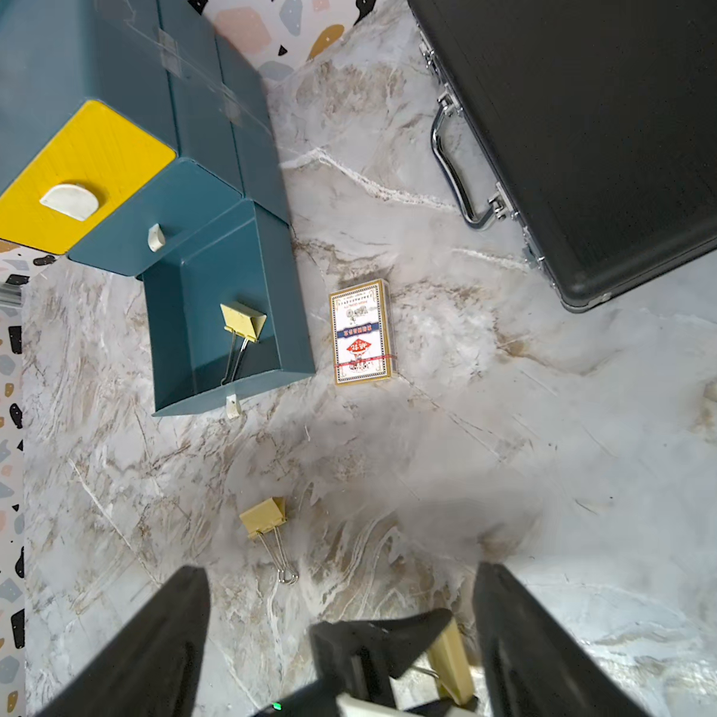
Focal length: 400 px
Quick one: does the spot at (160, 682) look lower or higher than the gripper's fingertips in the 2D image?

lower

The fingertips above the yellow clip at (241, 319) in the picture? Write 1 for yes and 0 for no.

0

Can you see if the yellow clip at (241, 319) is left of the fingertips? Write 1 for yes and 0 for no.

1

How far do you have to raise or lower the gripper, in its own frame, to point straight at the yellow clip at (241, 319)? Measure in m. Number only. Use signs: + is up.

-0.081

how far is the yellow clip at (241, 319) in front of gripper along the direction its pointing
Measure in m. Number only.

0.361

